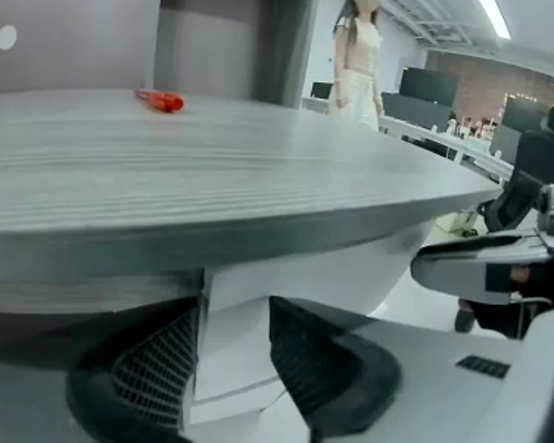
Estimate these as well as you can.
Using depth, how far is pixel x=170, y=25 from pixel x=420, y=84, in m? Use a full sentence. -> Measured point to point, pixel x=170, y=25 and pixel x=420, y=84 are 2.472 m apart.
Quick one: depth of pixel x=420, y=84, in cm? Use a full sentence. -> The camera is separated from pixel x=420, y=84 by 182.9 cm.
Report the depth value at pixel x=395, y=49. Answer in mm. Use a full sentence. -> Pixel x=395, y=49 appears at a camera distance of 3418 mm.
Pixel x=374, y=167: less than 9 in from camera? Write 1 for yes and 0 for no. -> 1
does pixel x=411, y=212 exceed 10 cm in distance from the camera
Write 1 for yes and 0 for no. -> 0
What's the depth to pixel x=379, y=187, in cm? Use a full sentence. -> Along the camera's viewing axis, pixel x=379, y=187 is 7.0 cm out.
